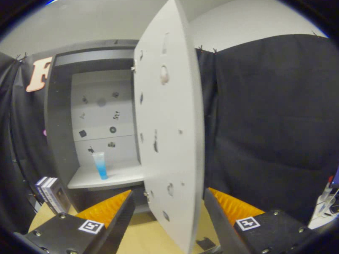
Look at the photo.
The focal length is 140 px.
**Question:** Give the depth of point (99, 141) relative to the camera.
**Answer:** 69.2 centimetres or so.

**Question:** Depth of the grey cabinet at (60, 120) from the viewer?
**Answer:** Around 48.3 centimetres.

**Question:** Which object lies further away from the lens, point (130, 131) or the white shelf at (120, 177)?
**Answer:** It's point (130, 131).

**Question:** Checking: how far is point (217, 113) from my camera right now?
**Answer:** It's roughly 111.5 centimetres from the lens.

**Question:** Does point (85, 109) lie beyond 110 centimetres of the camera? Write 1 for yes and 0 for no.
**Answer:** 0

